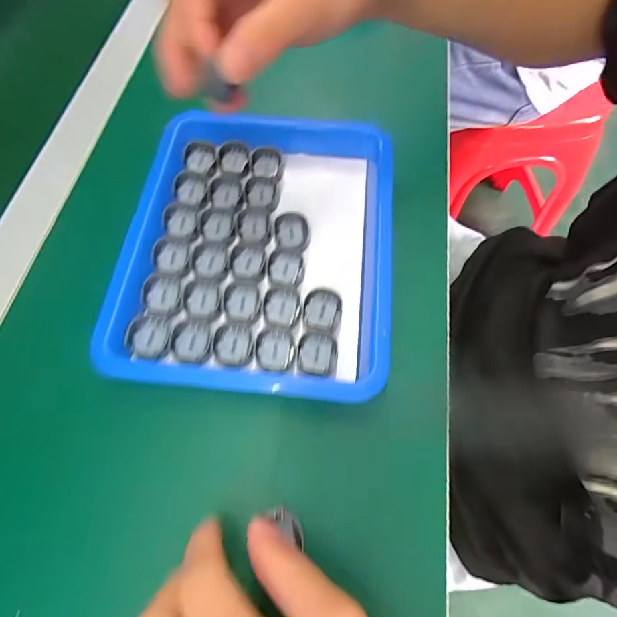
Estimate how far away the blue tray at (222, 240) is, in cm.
28.2
